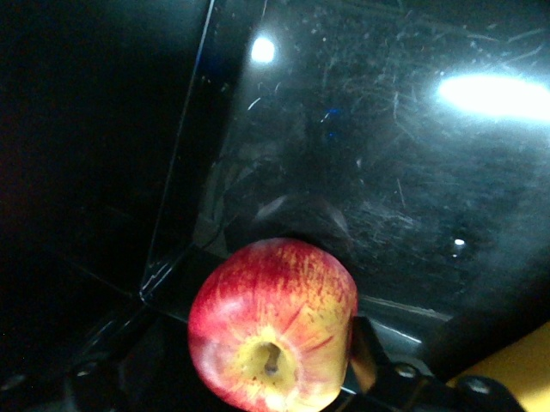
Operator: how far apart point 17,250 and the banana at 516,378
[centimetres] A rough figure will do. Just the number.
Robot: 21
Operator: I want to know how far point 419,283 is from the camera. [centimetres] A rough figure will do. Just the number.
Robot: 17
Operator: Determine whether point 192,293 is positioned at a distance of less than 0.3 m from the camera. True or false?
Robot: True.
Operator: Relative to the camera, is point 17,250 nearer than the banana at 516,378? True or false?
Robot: True.
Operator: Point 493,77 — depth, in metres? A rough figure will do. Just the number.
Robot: 0.14
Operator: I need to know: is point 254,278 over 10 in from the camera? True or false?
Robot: False.
